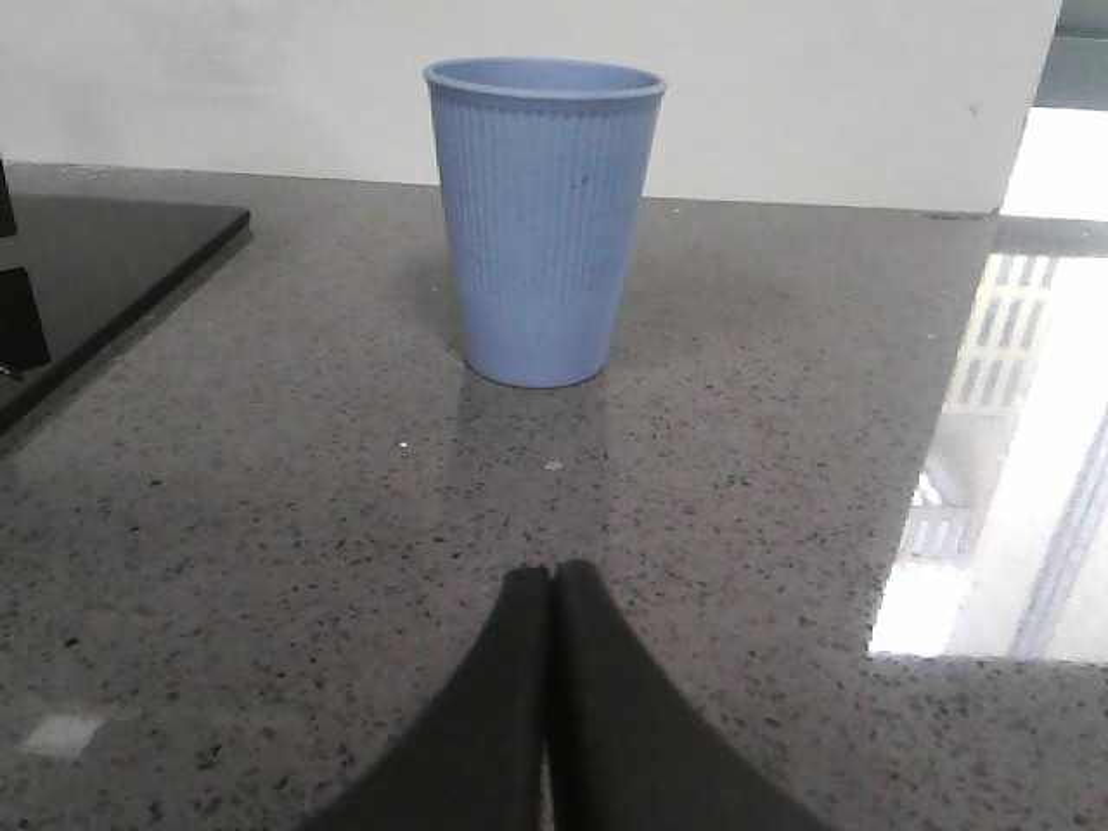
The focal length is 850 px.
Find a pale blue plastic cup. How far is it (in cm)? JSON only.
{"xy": [544, 139], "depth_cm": 25.5}
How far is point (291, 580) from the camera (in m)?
0.218
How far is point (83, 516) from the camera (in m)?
0.237
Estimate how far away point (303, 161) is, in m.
0.555
